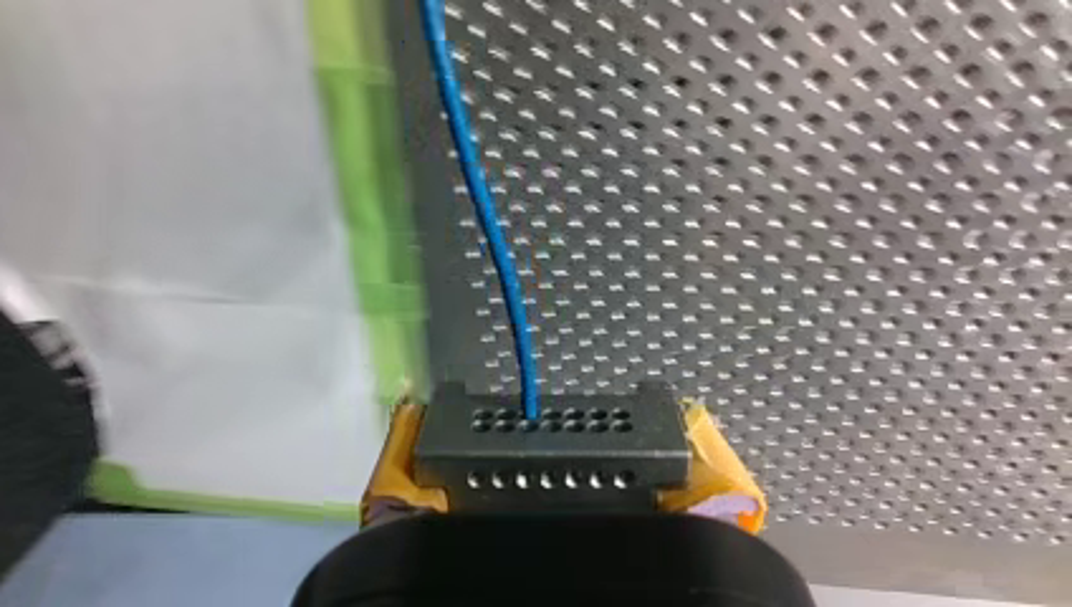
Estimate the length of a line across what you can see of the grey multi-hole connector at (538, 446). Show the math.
True size ≈ 4.4 cm
Edge pixels: (415, 446), (686, 446)
Apparent size = 686 − 415 = 271 px
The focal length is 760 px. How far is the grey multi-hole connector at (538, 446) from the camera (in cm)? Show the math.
Distance = focal length × true size / apparent size = 760 × 4.4 / 271 = 12.3 cm
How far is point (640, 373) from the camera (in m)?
0.452
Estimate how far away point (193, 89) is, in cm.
40.7
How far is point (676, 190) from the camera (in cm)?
37.8
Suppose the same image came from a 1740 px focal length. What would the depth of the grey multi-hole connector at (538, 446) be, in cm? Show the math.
Distance = focal length × true size / apparent size = 1740 × 4.4 / 271 = 28.3 cm
